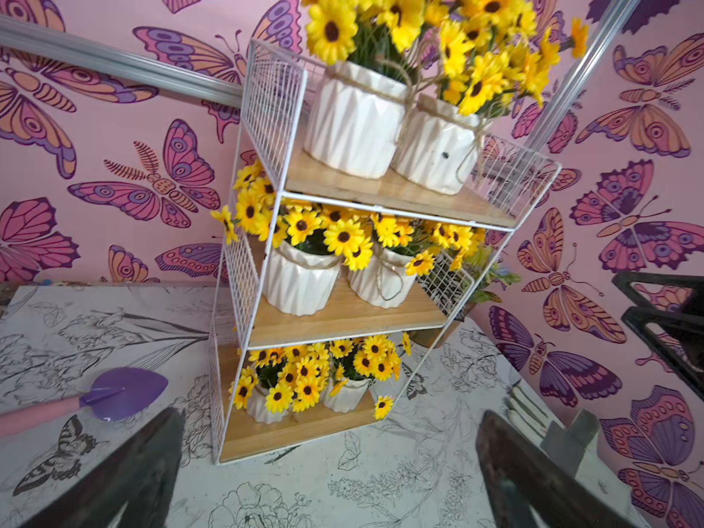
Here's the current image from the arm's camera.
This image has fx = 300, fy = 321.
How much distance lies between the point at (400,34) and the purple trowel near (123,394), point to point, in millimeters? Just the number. 548
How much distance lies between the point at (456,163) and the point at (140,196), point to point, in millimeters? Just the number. 558
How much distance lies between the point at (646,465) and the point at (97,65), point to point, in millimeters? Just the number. 1205
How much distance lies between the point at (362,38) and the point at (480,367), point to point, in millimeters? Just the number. 778
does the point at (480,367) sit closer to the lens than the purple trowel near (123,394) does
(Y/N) N
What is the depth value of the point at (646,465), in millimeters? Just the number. 672
